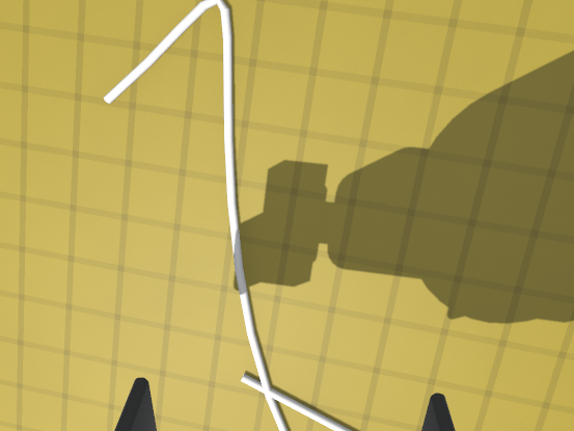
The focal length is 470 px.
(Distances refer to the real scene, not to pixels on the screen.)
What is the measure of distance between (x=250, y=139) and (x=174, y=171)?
0.101 feet

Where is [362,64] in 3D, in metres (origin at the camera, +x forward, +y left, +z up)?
(0.155, -0.025, 0.050)

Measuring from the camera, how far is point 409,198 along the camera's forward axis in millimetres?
163

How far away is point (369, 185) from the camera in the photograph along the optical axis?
16.3 cm

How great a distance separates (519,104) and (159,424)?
0.183m

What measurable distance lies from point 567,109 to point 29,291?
0.208 m

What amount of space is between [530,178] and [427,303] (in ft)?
0.181

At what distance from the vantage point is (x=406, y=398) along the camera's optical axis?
0.179 metres

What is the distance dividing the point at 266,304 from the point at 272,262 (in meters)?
0.017

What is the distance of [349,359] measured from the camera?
0.179 metres

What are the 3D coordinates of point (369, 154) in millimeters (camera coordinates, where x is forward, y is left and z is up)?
(161, -28, 21)

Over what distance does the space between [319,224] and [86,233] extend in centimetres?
9.0

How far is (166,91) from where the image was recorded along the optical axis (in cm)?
16.5

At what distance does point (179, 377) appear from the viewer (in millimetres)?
190

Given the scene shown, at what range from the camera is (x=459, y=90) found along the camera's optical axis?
15.3 centimetres

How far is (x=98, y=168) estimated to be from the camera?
0.574ft

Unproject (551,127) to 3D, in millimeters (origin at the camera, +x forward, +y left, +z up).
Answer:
(152, -85, 28)

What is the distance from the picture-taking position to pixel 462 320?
0.556 feet
